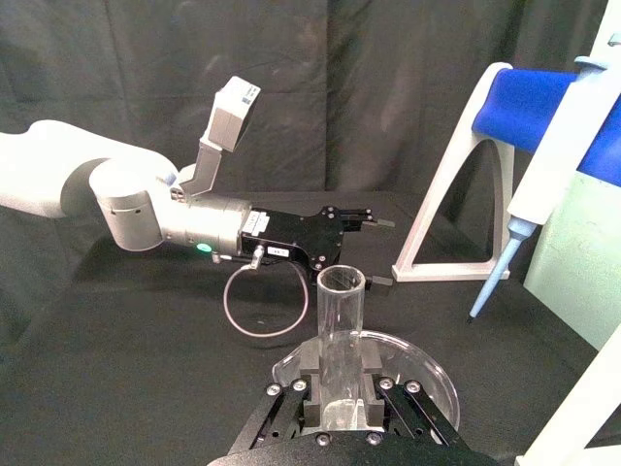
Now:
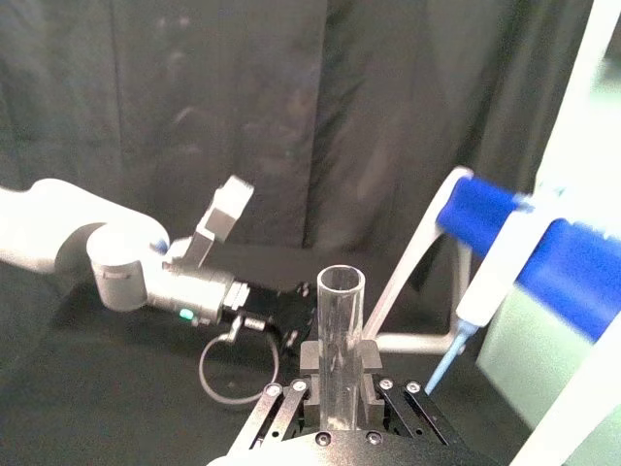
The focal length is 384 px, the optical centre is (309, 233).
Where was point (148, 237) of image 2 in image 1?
[155, 170]
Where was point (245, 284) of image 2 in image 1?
[263, 213]
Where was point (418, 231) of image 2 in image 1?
[451, 144]
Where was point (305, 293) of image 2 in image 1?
[330, 216]
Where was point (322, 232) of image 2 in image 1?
[345, 171]
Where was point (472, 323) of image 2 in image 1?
[528, 221]
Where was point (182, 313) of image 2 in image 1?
[200, 246]
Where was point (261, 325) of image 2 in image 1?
[285, 253]
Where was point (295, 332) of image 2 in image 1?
[323, 256]
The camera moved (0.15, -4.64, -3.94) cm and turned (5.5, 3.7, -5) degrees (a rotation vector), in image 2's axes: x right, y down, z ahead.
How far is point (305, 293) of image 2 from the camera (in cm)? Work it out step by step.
Same point in image 1: (330, 216)
Lens distortion: small
With the camera's turn undone = (330, 216) rotated by (-5.5, -3.7, 5) degrees = (305, 254)
Disparity in y = 254 - 293 = -39 px
Pixels from centre = 254 - 233 = 21 px
Depth = (focal length * move down - pixels from centre * move ahead) / disparity = (384 * (-4.64) - 21 * (-3.94)) / (-39) = (-1781.76 - (-82.74)) / (-39) = -1699.02 / (-39) = 43.6 cm
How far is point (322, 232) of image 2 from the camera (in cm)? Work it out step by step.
Same point in image 1: (345, 171)
Lens distortion: small
With the camera's turn undone = (345, 171) rotated by (-5.5, -3.7, 5) degrees = (323, 211)
Disparity in y = 211 - 232 = -21 px
Pixels from centre = 211 - 233 = -22 px
Depth = (focal length * move down - pixels from centre * move ahead) / disparity = (384 * (-4.64) - (-22) * (-3.94)) / (-21) = (-1781.76 - 86.68) / (-21) = -1868.44 / (-21) = 89.0 cm
